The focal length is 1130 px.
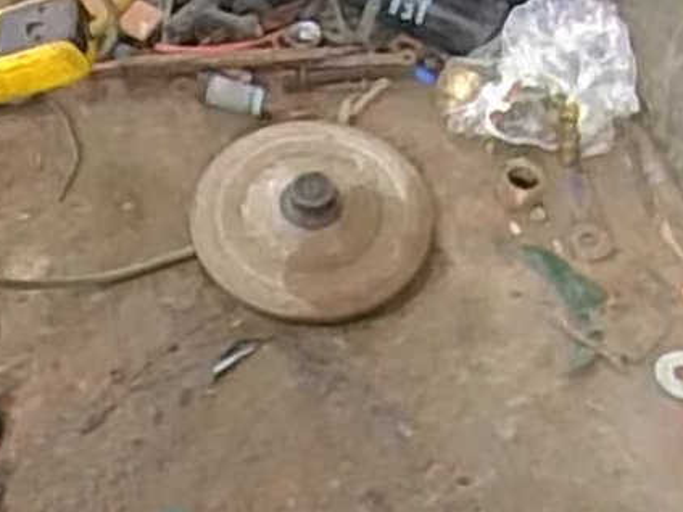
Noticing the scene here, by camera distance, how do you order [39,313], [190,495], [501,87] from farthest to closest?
[501,87] → [39,313] → [190,495]

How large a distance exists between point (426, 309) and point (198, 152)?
0.187 metres

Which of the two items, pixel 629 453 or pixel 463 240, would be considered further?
pixel 463 240

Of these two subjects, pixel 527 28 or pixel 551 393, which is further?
pixel 527 28

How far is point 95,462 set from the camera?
61.9 cm

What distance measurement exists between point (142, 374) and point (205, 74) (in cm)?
22.5

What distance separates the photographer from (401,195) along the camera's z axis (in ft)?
2.323

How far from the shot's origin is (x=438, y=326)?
26.33 inches

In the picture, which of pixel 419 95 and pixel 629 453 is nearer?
pixel 629 453

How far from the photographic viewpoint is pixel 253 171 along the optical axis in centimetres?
71.2

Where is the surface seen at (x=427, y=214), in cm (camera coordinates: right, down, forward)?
(5.4, -2.6, 70.7)

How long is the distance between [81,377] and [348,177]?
7.99 inches

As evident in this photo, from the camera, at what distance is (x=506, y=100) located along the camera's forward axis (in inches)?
29.44

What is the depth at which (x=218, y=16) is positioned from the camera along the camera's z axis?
802mm

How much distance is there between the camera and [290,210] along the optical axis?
2.243 feet

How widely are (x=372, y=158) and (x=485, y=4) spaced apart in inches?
5.45

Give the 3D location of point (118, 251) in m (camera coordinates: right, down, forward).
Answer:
(-0.137, -0.002, 0.693)

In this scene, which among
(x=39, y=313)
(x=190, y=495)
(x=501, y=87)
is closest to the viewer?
(x=190, y=495)

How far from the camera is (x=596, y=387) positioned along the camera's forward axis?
2.136ft

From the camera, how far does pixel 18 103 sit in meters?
0.759

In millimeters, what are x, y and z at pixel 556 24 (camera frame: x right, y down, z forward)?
(138, -149, 727)

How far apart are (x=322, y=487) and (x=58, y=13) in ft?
1.122

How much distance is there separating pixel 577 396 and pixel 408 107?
0.233 m
